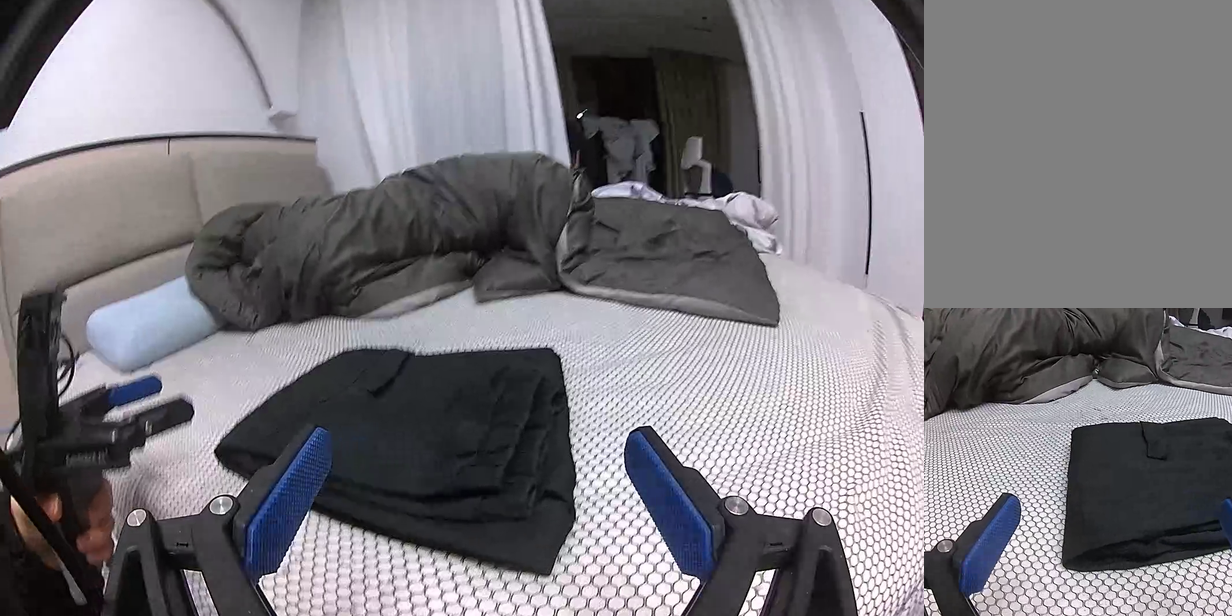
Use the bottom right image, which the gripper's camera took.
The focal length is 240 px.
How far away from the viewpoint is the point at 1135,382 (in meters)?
0.697

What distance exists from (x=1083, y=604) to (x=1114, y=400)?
1.731ft

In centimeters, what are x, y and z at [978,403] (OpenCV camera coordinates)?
(-28.9, -15.6, 63.8)

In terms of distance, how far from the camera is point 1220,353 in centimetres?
81.0

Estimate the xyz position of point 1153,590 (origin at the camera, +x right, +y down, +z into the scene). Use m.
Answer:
(0.059, 0.113, 0.179)

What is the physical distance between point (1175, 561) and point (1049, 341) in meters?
0.665

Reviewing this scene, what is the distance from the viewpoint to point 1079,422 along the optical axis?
51.1cm

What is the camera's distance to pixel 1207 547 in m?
0.201

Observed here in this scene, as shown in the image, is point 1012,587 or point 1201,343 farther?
point 1201,343

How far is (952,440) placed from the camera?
45.3 centimetres

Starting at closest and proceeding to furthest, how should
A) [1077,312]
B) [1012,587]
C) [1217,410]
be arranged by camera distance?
1. [1012,587]
2. [1217,410]
3. [1077,312]

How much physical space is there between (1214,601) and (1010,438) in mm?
422

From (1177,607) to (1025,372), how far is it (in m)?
0.638

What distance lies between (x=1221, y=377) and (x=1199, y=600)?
0.761 meters

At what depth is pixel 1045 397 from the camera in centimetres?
63.5

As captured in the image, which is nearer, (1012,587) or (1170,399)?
(1012,587)

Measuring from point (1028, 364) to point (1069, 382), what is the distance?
13.2 centimetres

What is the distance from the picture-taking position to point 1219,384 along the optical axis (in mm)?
647

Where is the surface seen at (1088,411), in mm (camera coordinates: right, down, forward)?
(23, -119, 560)

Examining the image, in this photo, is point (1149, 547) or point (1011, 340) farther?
point (1011, 340)

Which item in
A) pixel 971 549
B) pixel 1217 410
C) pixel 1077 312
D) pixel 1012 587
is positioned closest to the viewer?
pixel 971 549

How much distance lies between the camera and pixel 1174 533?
20.6 centimetres

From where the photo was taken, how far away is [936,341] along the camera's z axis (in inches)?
22.73
